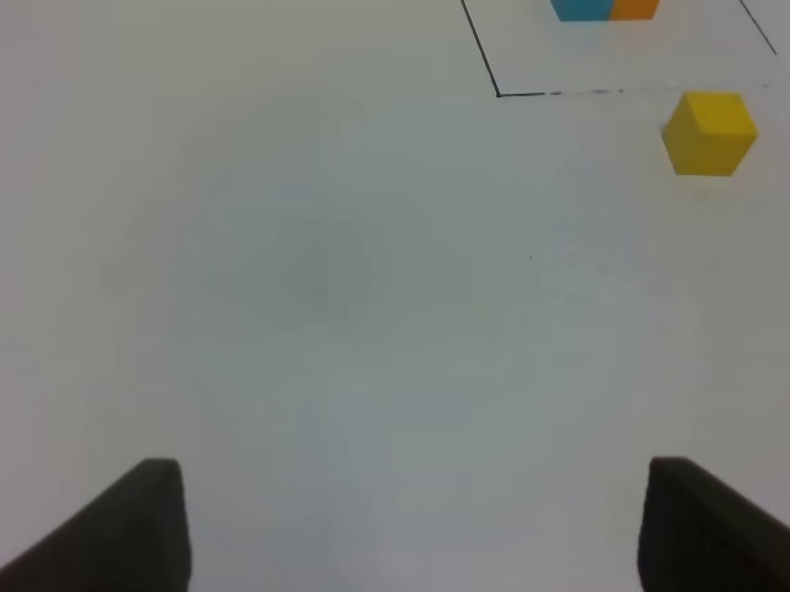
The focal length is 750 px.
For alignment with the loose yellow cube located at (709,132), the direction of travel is right.
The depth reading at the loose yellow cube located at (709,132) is 48 centimetres.
